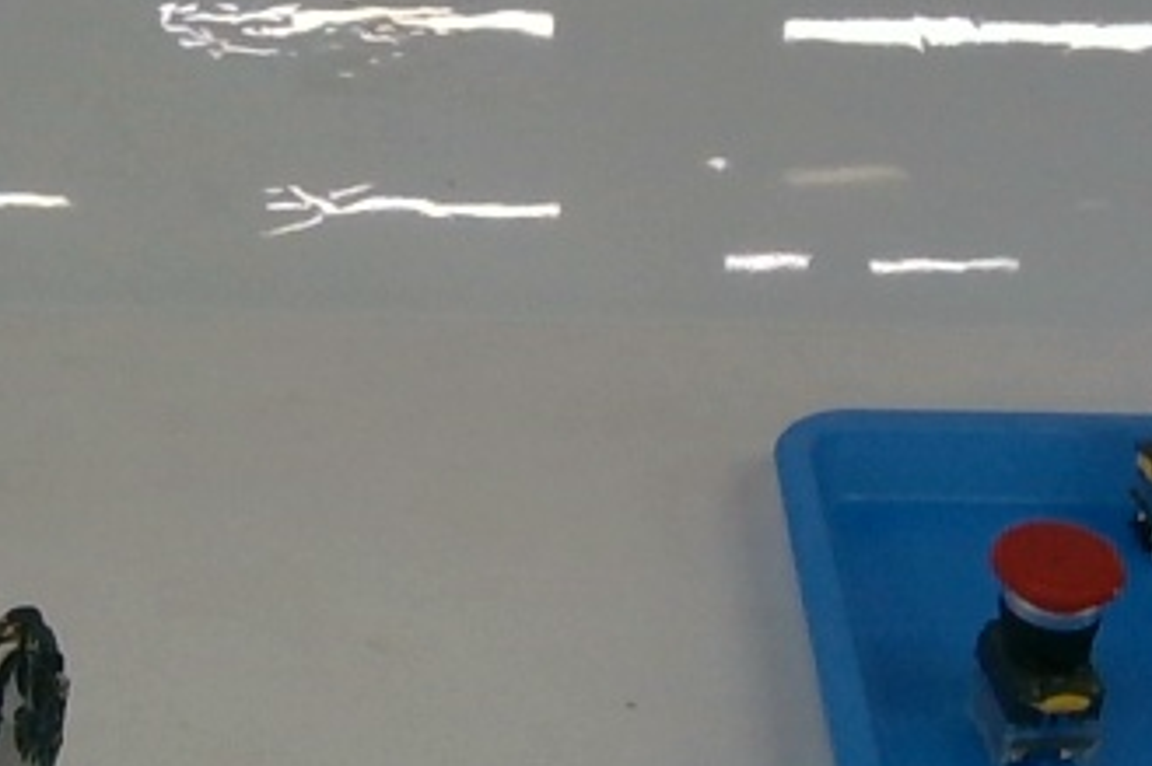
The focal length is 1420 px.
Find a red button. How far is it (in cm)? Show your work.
Location: (1052, 564)
Opposite edges: (996, 568), (1122, 568)
Size in pixels = 1122 − 996 = 126 px
Real size ≈ 3.6 cm
Distance = focal length × real size ÷ size in pixels = 1420 × 3.6 ÷ 126 = 40.6 cm
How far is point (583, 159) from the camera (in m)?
0.72
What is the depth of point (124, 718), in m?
0.47
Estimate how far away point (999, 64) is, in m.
0.71
